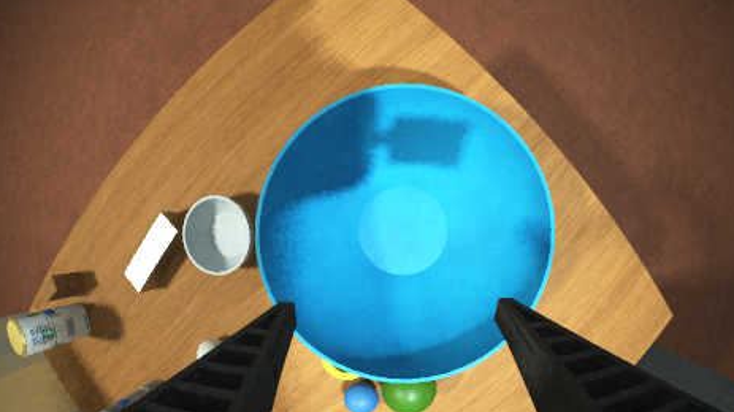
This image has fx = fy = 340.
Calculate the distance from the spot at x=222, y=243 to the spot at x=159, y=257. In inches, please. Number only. 3.1
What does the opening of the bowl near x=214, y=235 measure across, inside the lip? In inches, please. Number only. 3.0
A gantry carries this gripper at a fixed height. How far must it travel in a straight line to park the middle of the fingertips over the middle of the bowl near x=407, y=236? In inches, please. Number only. 0.9
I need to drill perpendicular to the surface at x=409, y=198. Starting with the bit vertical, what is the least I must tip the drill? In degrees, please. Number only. 0
